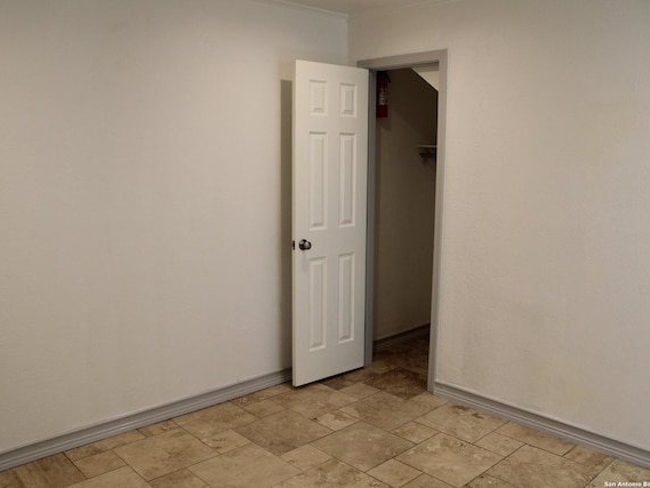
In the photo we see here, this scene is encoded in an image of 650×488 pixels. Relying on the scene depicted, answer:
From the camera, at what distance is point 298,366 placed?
380 cm

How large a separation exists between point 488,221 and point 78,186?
7.32ft

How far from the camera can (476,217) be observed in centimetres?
343

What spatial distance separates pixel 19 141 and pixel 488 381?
111 inches

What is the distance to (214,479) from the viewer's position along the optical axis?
2.77 meters

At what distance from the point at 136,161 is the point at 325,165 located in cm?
119

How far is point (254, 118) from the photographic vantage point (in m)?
3.60

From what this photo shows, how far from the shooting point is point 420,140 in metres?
4.77

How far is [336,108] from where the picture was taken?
12.4 feet

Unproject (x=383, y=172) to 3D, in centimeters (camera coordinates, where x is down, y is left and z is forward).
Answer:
(-55, -45, 448)

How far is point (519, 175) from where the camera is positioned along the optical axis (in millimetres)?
3211

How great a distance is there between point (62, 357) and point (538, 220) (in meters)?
2.59

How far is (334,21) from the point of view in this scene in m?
3.96

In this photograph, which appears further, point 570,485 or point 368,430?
point 368,430

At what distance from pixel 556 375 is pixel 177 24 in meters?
2.82

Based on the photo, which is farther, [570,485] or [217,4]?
[217,4]

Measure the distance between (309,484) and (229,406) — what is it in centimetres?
102

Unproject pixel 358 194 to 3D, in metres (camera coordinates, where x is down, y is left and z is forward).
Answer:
(-0.34, -0.23, 3.98)

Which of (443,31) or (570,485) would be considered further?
(443,31)

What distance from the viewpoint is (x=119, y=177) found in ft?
10.1

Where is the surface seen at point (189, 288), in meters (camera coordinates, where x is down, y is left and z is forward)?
(0.26, 0.79, 3.41)
